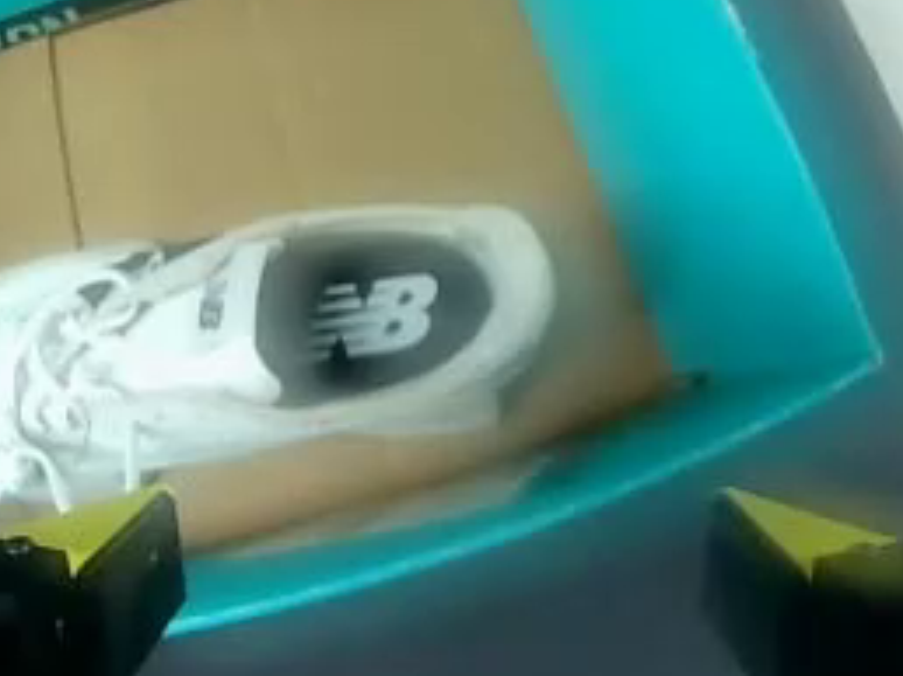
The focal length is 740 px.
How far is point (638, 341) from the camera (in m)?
0.344
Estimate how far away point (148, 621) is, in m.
0.090
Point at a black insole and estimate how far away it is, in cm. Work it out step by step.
Pixel: (362, 313)
Opposite edges: (258, 329), (489, 290)
Apparent size = sqrt((489 - 258)^2 + (329 - 290)^2) = 234 px
Actual size ≈ 7.3 cm
Distance from the camera = focal length * actual size / apparent size = 740 * 7.3 / 234 = 23.1 cm
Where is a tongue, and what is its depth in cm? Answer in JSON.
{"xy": [190, 345], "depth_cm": 21.6}
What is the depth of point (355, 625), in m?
0.301
